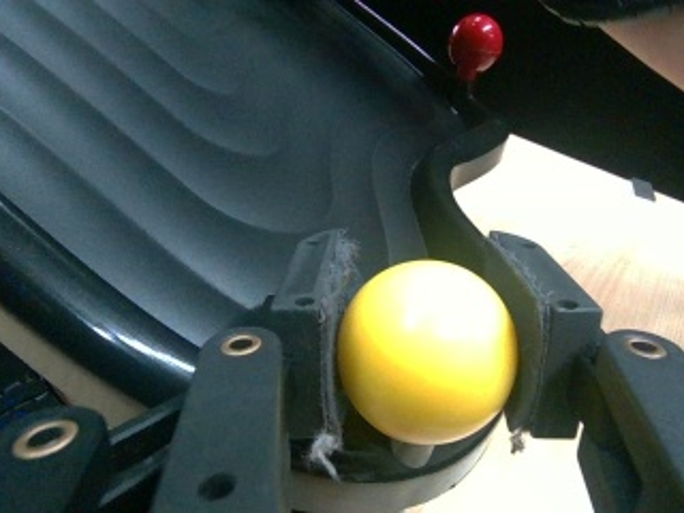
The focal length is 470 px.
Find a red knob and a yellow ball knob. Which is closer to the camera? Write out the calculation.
Red knob: at (475, 39), depth ≈ 28.3 cm
Yellow ball knob: at (426, 349), depth ≈ 7.7 cm
Compare the depths: 7.7 < 28.3
Answer: yellow ball knob
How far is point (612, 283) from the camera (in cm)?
35.6
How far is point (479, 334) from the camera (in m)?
0.072
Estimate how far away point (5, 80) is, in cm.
11.5
